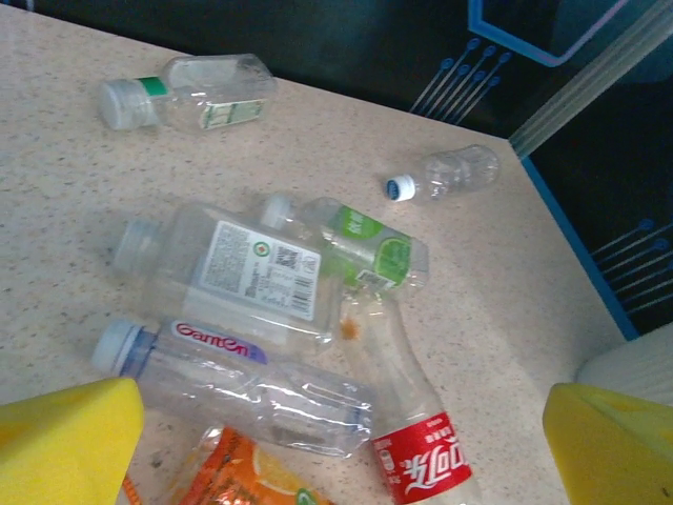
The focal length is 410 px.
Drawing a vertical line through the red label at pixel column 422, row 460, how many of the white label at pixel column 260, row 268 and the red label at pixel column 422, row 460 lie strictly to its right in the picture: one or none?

None

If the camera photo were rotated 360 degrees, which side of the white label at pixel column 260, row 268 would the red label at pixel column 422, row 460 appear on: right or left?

Right

